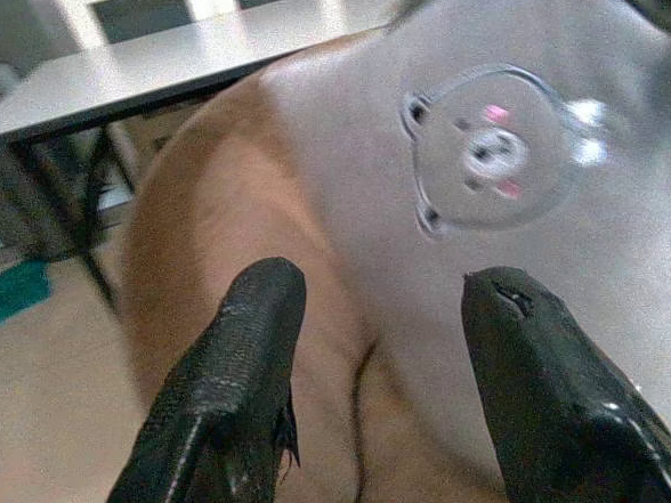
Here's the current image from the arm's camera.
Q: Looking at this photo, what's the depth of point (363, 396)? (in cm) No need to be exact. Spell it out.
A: Sixty-one centimetres.
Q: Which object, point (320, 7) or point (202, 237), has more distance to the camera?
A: Point (320, 7).
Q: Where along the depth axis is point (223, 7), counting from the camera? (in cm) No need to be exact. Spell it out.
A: One hundred twenty centimetres.
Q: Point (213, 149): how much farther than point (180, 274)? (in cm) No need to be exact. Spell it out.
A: Ten centimetres.
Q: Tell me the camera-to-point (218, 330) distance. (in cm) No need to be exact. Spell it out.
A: Seven centimetres.
